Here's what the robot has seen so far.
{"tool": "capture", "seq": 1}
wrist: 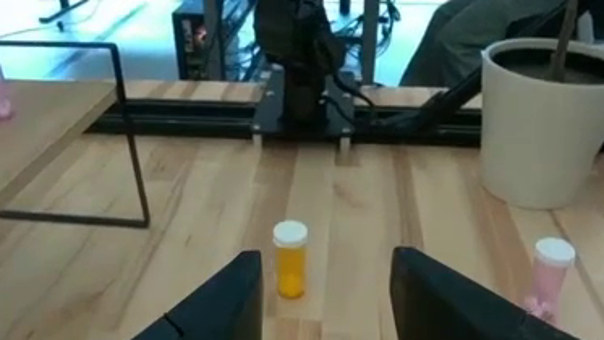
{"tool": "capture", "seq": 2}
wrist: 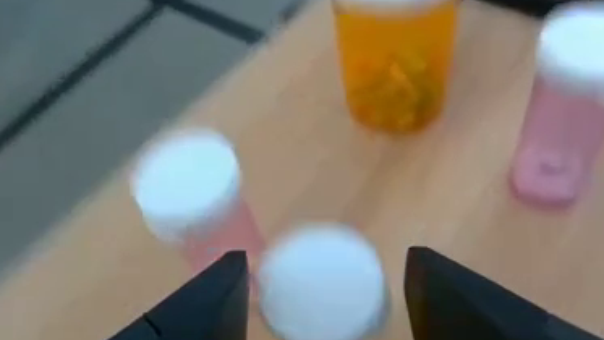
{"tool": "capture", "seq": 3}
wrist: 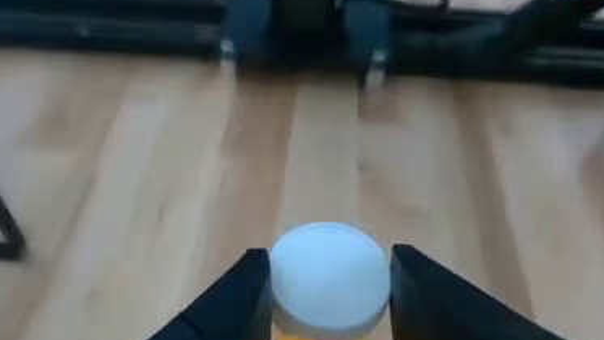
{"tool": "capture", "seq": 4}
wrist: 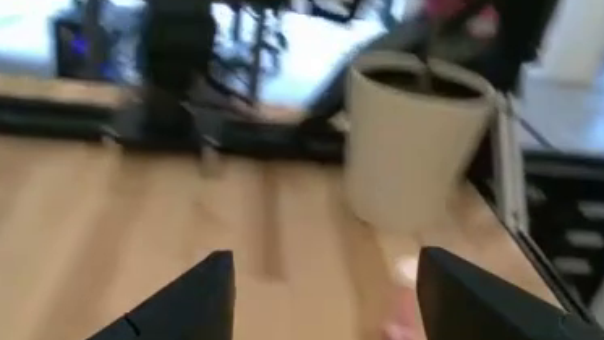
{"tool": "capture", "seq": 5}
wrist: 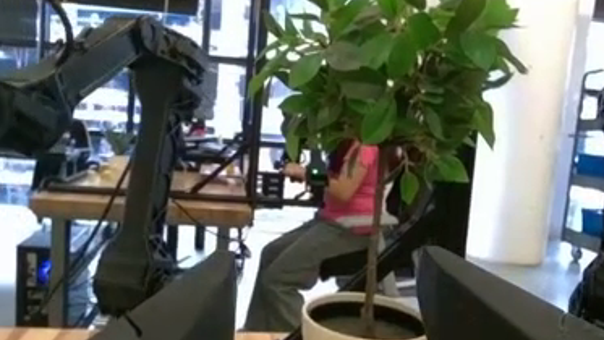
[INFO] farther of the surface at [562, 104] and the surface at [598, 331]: the surface at [562, 104]
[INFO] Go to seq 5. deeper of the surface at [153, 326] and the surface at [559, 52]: the surface at [559, 52]
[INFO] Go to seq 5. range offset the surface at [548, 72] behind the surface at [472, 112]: 142.1 in
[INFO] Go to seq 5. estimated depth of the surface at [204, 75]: 25.6 in
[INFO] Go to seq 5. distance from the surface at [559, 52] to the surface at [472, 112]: 161.6 in
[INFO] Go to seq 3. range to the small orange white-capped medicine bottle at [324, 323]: 3.9 in
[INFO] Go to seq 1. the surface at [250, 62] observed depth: 107.5 in
